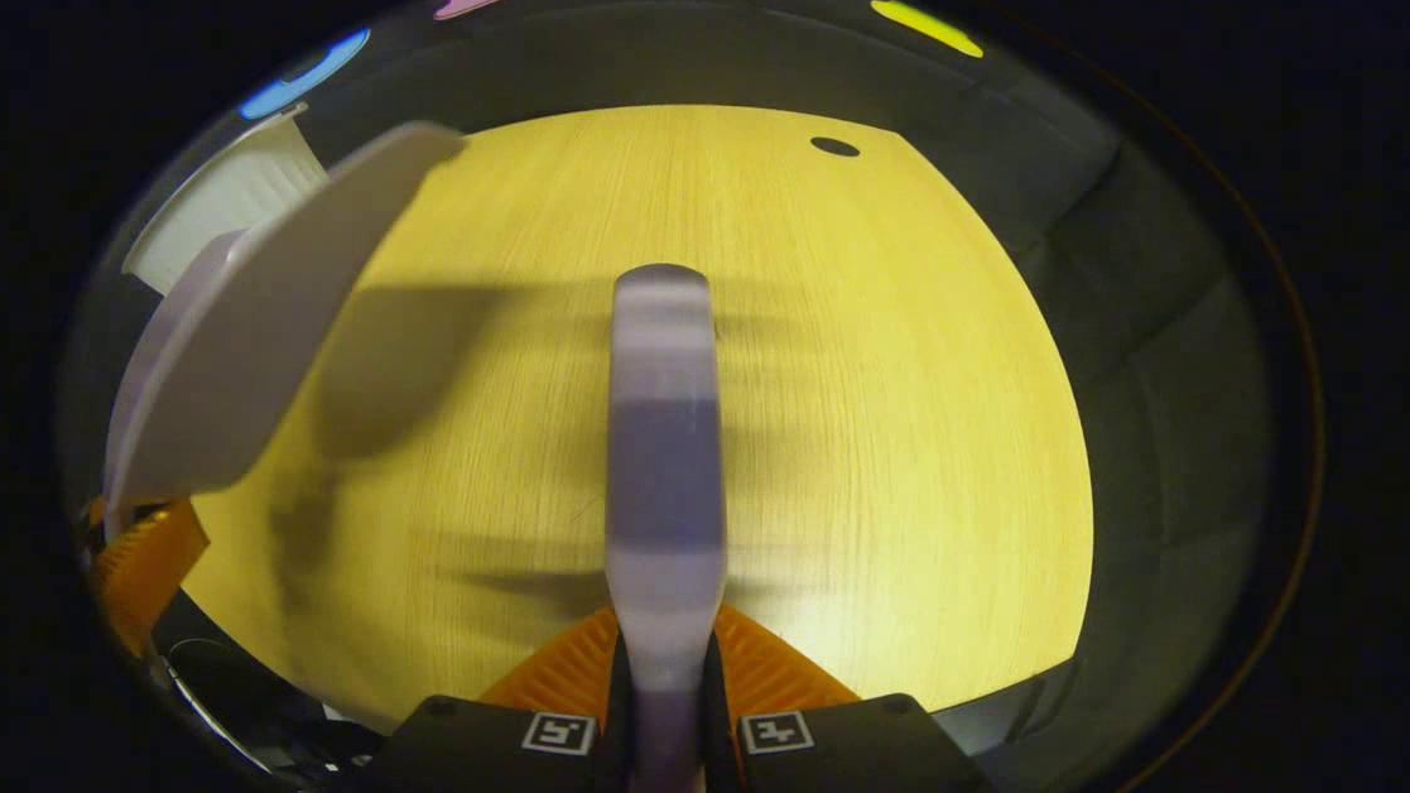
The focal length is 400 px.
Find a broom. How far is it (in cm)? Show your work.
Position in the image: (667, 469)
Edges: (607, 580), (722, 580)
Size in the image = 722 - 607 = 115 px
Actual size ~ 3.1 cm
Distance from the camera = focal length * actual size / size in the image = 400 * 3.1 / 115 = 10.8 cm
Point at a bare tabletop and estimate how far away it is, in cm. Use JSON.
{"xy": [920, 431], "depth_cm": 17.8}
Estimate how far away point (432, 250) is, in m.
0.232
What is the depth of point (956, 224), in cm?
22.3
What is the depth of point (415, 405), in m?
0.195
